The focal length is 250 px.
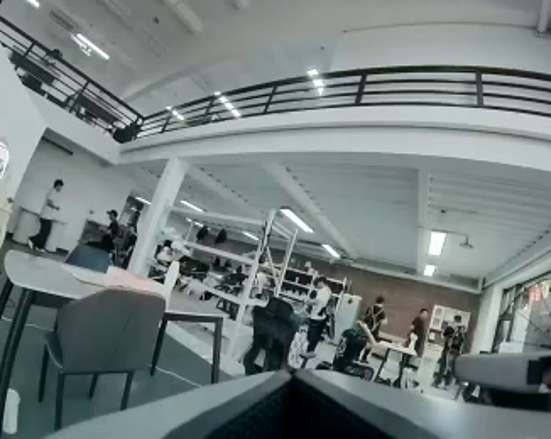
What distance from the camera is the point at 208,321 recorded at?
1.36 m

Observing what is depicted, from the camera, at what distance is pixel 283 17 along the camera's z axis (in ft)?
14.26

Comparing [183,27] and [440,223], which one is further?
[183,27]

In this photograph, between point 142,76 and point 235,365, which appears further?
point 142,76

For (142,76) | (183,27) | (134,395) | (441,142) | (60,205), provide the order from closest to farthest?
(134,395)
(441,142)
(60,205)
(183,27)
(142,76)

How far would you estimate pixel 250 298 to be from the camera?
2.82m

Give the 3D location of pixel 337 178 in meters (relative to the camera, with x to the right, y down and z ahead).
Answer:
(0.878, -0.603, 3.599)

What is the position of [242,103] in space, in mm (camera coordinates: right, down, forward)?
(-560, -1966, 4181)

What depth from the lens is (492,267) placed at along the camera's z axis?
4523mm

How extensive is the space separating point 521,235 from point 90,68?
11.13m

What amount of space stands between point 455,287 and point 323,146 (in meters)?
5.27

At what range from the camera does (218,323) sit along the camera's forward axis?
1442 millimetres

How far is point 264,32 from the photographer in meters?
4.50

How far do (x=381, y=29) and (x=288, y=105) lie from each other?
73.07 inches

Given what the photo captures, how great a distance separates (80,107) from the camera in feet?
15.15

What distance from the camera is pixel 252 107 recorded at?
3663 mm

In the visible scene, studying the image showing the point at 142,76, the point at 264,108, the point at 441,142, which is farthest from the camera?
the point at 142,76

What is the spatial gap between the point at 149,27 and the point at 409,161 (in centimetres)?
736.8

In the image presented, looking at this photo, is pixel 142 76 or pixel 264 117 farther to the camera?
pixel 142 76

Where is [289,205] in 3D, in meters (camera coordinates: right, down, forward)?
(0.296, -0.302, 5.272)

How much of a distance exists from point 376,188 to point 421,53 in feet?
6.27

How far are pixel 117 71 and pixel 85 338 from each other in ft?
30.65

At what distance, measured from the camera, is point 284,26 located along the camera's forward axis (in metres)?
4.25
